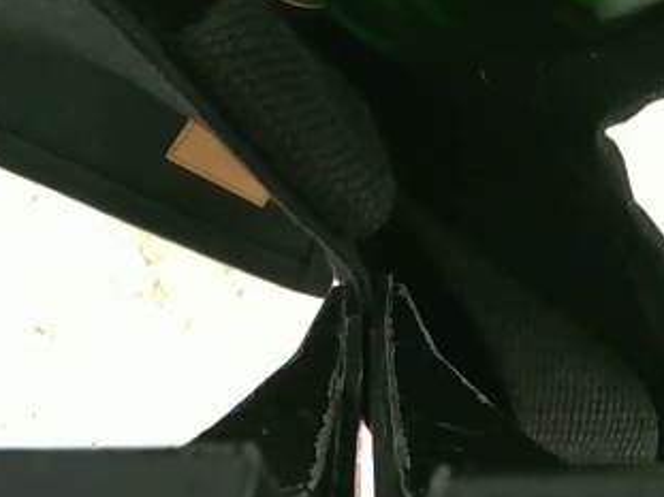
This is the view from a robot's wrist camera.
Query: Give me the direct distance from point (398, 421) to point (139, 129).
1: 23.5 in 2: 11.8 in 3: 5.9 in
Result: 2
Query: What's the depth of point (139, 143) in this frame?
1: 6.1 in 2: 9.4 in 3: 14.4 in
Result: 3
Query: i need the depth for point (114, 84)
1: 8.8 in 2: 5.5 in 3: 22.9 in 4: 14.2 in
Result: 4
